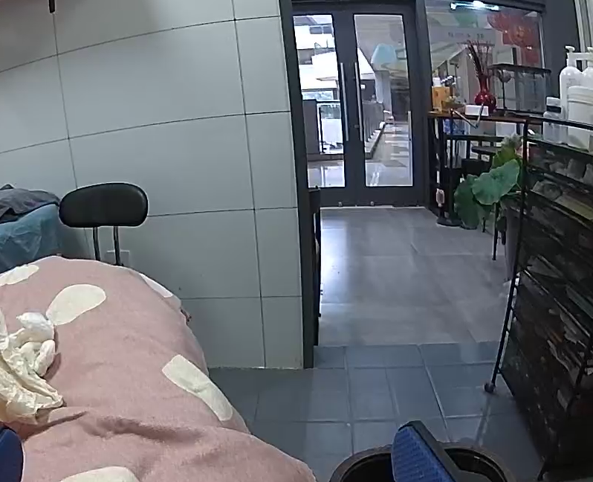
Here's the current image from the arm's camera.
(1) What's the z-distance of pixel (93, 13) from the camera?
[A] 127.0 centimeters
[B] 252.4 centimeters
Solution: [A]
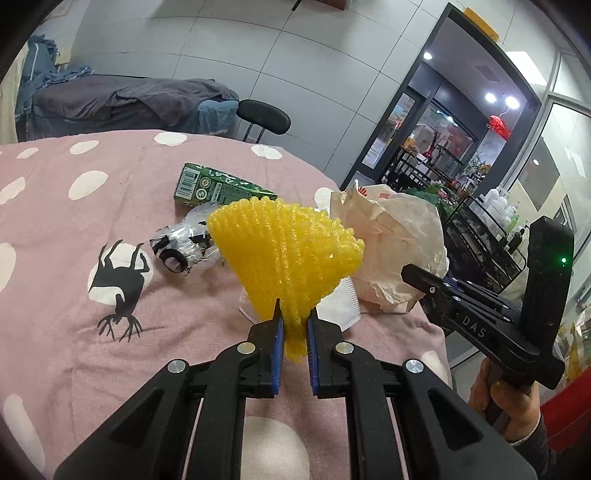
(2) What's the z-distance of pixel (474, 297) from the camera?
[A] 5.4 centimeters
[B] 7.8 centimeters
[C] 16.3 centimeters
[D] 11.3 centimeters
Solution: [C]
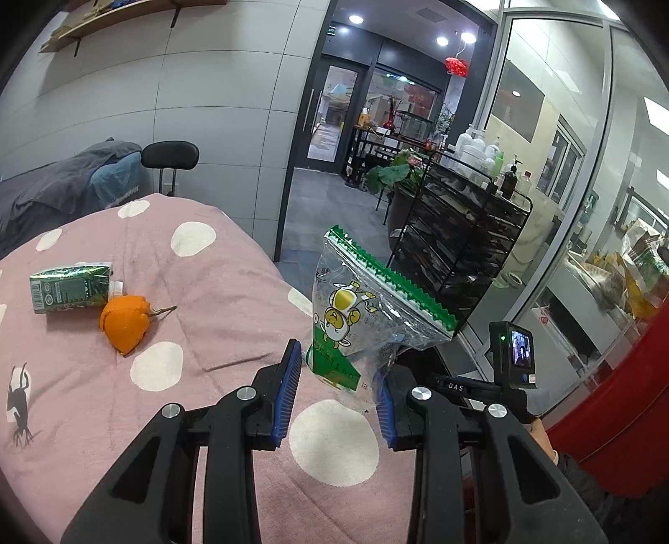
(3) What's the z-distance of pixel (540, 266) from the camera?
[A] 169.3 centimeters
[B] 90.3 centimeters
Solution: [B]
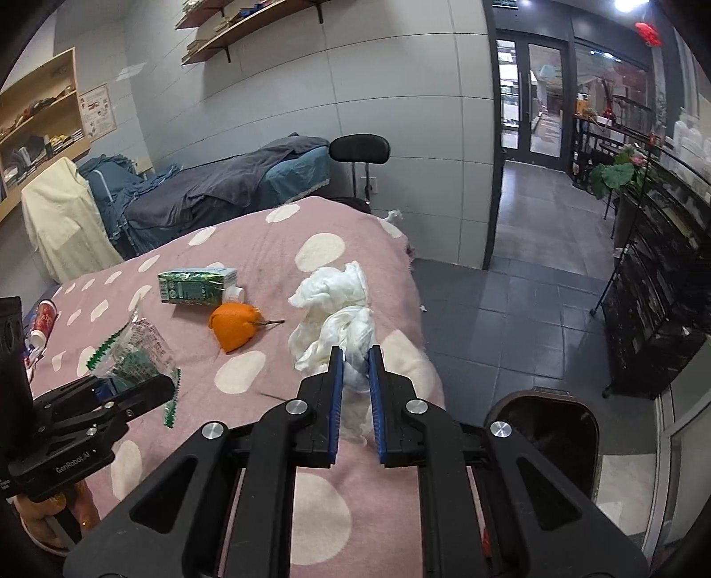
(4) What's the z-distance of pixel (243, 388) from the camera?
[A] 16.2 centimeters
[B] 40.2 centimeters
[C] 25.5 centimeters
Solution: [C]
